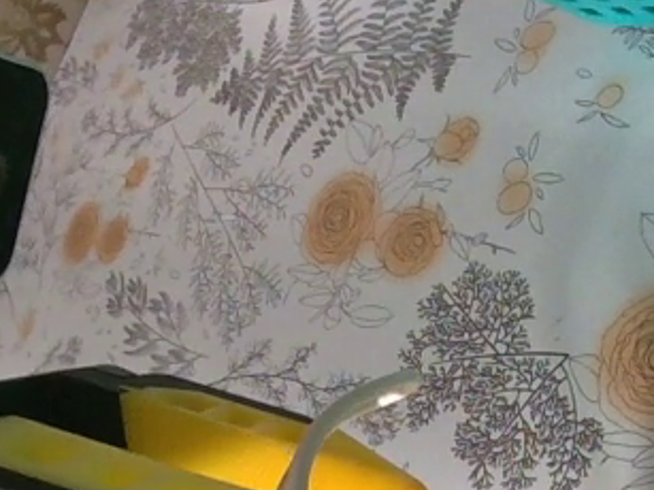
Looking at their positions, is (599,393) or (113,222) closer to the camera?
(599,393)

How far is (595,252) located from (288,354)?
0.13 m

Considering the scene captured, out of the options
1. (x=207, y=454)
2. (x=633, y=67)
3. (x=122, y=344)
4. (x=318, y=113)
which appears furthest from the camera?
(x=122, y=344)

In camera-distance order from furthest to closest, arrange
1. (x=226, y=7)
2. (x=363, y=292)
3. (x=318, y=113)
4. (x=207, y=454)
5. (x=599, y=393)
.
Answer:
(x=226, y=7), (x=318, y=113), (x=363, y=292), (x=599, y=393), (x=207, y=454)

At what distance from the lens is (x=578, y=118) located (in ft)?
0.89

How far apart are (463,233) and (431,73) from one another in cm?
7.4

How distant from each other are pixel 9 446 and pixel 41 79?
7.0 cm

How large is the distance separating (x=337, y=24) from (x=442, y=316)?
164 mm

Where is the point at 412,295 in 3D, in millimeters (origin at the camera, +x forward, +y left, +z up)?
(291, -30, -18)

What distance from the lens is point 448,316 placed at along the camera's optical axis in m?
0.28

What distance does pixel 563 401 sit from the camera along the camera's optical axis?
0.24m

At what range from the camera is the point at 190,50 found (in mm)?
473

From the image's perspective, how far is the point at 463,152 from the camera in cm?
30.0

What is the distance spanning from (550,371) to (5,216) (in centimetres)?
16.0

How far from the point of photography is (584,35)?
0.923 feet

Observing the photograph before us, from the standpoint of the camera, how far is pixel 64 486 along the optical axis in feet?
0.34

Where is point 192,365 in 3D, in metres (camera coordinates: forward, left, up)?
(0.366, 0.060, -0.054)

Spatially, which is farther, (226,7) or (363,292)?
(226,7)

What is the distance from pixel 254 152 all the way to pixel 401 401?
16.1 centimetres

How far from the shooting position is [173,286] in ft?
1.31

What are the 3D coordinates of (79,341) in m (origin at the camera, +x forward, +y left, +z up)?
(0.443, 0.133, -0.052)

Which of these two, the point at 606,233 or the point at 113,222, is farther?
the point at 113,222

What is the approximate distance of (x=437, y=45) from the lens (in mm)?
330
